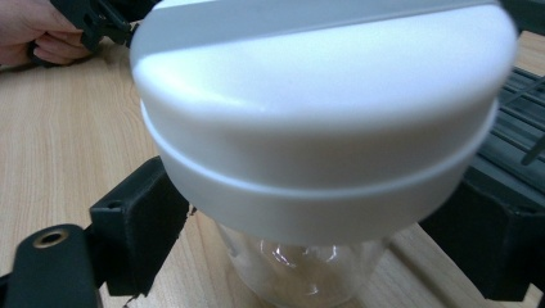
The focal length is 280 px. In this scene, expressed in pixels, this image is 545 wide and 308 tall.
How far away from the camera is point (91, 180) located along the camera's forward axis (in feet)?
0.604

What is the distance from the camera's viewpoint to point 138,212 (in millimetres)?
65

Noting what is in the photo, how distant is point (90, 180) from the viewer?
0.184 metres

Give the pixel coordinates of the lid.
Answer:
(321, 109)

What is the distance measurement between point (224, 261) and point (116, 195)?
8.8cm

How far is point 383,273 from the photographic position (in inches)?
5.17

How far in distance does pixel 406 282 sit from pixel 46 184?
8.77 inches

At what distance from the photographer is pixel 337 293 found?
0.124 m

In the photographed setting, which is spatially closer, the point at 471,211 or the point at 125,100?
the point at 471,211

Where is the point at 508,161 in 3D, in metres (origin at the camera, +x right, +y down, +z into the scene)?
(0.122, 0.004, 0.143)

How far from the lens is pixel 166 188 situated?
0.076 m

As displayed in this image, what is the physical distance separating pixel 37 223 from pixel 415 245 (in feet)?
0.694

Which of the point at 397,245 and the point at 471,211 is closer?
the point at 471,211

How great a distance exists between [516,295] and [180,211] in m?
0.088

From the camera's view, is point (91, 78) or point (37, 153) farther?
point (91, 78)

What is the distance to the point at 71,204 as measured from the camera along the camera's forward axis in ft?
0.563

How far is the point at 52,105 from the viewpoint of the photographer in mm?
248

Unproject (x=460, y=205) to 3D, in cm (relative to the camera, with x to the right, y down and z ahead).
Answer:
(4.9, 1.4, 7.3)
